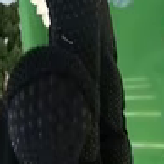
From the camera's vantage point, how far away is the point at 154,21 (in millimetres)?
1155

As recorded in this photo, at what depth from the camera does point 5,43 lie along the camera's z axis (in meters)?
2.706

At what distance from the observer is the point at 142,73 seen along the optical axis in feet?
3.918

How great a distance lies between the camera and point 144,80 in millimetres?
1194

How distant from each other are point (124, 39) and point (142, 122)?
302mm

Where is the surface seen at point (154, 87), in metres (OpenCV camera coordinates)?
(0.413, 0.021, 1.177)

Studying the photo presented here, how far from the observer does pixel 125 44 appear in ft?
3.984

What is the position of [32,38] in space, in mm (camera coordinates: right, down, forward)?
(-342, -171, 1317)

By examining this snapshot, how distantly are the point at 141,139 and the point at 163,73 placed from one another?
0.813 feet

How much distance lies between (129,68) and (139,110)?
0.512ft

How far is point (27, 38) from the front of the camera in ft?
4.341

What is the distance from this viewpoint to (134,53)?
1204 mm

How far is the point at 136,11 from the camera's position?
46.64 inches

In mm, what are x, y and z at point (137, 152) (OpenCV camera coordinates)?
(340, 250, 1222)

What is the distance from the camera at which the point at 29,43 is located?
132.0 centimetres
